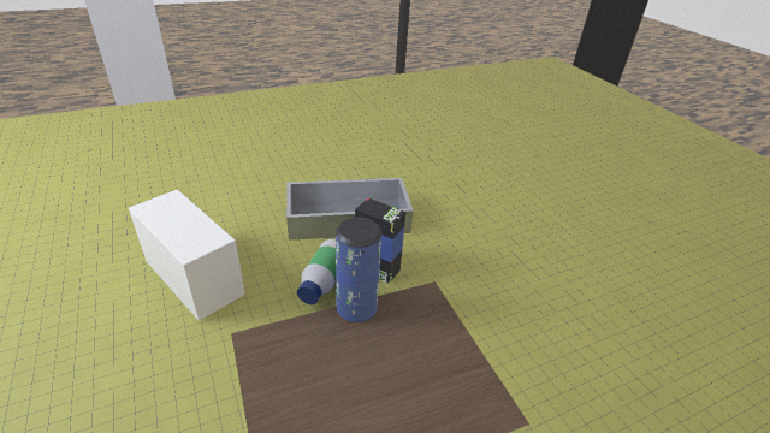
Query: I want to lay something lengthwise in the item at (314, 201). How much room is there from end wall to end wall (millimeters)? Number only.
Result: 180
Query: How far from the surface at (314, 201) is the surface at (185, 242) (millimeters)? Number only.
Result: 267
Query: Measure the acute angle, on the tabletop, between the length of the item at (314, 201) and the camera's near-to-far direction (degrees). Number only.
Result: 79
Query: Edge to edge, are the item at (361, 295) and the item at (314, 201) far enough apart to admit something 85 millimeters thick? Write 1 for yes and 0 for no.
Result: 1
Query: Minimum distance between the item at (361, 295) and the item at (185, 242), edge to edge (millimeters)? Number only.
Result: 124
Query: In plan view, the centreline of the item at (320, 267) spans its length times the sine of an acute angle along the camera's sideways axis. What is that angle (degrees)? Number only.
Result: 16
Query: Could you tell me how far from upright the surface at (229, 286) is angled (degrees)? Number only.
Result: 0
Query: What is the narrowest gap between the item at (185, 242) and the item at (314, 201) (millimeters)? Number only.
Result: 110
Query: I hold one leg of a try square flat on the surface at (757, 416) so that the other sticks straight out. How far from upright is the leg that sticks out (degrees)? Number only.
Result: 0
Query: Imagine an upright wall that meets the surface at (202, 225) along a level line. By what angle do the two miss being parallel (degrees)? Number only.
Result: 90
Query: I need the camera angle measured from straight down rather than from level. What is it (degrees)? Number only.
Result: 53
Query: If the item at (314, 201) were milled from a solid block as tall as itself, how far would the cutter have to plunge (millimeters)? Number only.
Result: 38
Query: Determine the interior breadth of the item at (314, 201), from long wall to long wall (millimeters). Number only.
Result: 83
